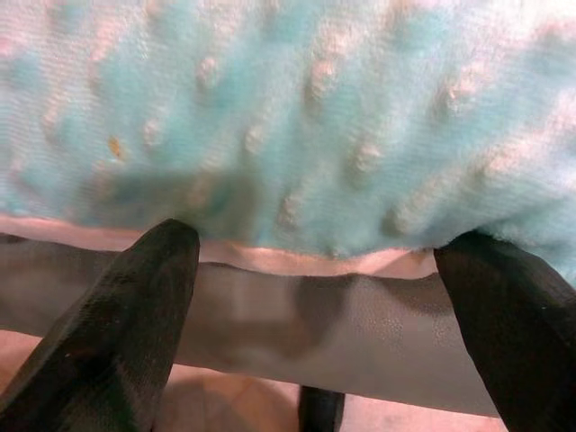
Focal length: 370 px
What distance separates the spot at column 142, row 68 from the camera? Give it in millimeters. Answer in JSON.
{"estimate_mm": 81}
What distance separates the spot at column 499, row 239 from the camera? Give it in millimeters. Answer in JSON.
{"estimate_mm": 81}
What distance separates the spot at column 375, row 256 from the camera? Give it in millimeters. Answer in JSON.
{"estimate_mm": 96}
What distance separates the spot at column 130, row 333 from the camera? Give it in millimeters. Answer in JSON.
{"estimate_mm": 62}
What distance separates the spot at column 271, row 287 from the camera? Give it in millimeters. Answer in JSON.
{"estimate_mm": 184}
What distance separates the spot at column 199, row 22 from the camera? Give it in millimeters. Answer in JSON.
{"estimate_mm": 74}
